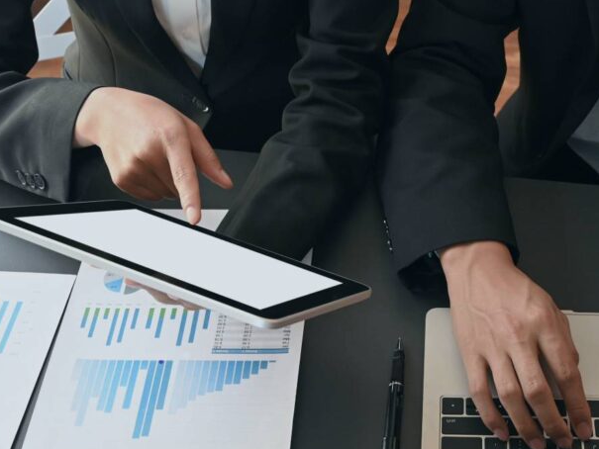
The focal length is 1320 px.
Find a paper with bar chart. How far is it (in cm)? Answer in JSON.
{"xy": [160, 391], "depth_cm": 101.6}
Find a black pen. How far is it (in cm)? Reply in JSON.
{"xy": [393, 440], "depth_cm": 98.7}
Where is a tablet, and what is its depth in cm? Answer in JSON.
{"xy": [182, 261], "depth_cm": 94.7}
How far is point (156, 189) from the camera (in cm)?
114.0
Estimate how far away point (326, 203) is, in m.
1.146
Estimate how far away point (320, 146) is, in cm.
117.4
